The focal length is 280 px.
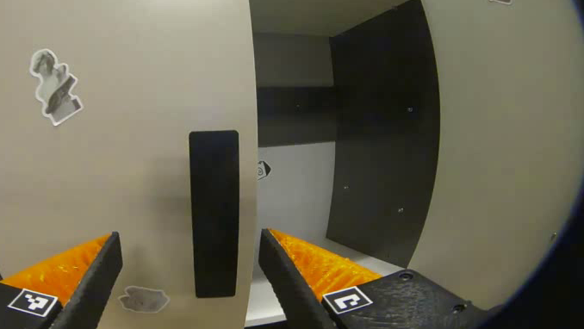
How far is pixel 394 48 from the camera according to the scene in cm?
35.3

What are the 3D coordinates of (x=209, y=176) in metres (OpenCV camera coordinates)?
(-0.054, 0.010, 0.177)

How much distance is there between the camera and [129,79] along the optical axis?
0.478ft

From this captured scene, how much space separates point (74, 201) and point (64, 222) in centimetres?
2.2

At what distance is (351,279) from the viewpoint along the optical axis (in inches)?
4.18

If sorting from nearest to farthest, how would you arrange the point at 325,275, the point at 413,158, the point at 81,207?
the point at 325,275 < the point at 81,207 < the point at 413,158

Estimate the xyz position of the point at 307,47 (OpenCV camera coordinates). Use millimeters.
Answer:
(43, -254, 503)

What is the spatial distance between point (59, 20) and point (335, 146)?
512mm

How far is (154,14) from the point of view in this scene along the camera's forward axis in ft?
0.467

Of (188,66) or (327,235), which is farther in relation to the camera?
(327,235)

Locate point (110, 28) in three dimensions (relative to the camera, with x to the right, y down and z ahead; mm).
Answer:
(-115, -101, 131)

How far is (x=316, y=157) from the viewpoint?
55.8 cm

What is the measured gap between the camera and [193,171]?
0.172m

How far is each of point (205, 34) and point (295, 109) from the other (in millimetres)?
368

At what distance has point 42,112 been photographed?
12.1cm

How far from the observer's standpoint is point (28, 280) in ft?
0.199

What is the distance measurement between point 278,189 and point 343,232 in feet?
0.560

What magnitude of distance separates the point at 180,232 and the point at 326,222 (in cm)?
45.5

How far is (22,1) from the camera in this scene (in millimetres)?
89

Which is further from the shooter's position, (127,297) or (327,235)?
(327,235)

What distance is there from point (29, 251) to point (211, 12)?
0.832ft

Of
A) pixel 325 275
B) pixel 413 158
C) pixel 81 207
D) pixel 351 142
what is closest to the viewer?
pixel 325 275

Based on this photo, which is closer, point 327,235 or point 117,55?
point 117,55
